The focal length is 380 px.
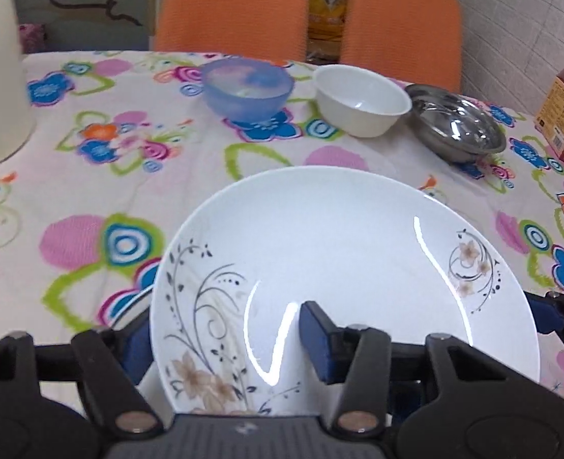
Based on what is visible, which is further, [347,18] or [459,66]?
[459,66]

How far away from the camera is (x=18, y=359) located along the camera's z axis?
0.07m

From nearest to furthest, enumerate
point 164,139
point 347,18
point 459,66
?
point 164,139 < point 347,18 < point 459,66

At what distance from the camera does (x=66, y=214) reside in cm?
28.3

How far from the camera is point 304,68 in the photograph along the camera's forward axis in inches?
21.56

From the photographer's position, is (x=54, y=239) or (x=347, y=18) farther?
(x=347, y=18)

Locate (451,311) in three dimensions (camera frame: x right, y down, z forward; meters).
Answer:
(0.093, 0.045, 0.191)

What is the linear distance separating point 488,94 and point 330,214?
1.17 m

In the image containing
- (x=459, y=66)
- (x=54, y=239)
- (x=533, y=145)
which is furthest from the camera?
(x=459, y=66)

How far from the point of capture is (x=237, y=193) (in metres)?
0.18

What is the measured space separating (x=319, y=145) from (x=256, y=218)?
9.40 inches

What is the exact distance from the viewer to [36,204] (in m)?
0.28

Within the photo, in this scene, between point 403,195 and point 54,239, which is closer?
point 403,195

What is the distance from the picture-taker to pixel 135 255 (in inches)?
10.66

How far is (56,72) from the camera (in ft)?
1.43

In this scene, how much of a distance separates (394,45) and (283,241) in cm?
97.6

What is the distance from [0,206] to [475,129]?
0.57 meters

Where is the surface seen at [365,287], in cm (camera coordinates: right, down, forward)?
(4.5, 3.1, 19.7)

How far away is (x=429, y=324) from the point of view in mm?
187

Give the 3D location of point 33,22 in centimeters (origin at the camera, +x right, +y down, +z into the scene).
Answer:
(-106.7, -90.7, 120.7)

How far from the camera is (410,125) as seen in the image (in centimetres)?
45.3

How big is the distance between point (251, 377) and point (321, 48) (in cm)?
127.5

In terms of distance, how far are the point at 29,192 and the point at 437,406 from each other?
349 millimetres
